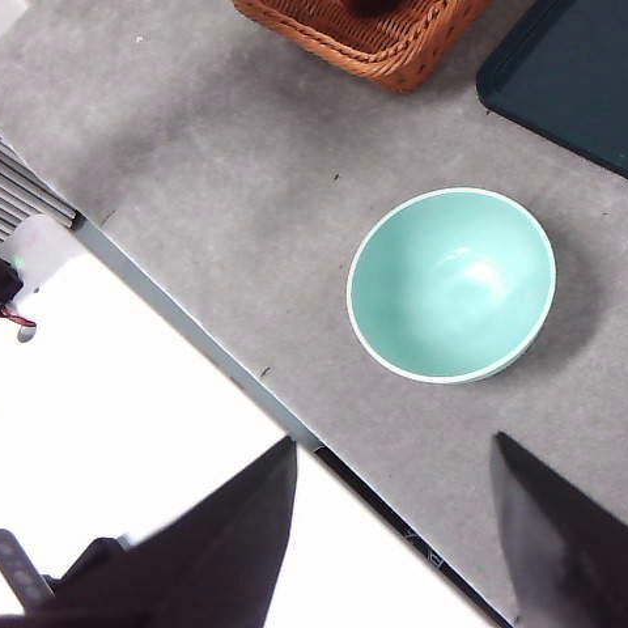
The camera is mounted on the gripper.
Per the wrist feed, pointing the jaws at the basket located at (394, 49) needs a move up.
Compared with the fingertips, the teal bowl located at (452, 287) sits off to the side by 0.039 metres right.
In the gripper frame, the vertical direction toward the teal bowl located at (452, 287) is down.
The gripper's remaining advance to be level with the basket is 0.328 metres.
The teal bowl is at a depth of 0.385 metres.
